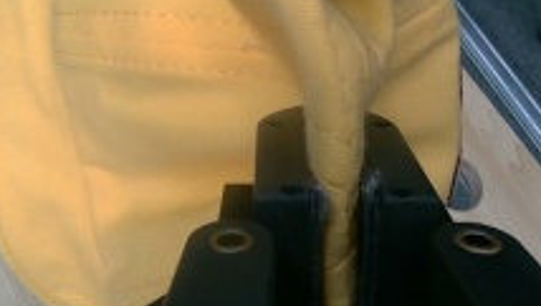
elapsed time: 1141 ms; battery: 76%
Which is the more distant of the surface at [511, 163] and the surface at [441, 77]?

surface at [511, 163]

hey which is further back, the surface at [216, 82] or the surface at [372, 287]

surface at [216, 82]

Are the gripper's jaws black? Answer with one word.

Yes

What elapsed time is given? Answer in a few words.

1141 ms

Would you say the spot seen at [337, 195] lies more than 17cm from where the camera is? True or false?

false

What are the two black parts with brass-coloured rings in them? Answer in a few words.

The gripper's jaws

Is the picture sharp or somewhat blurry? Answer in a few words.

Somewhat blurry

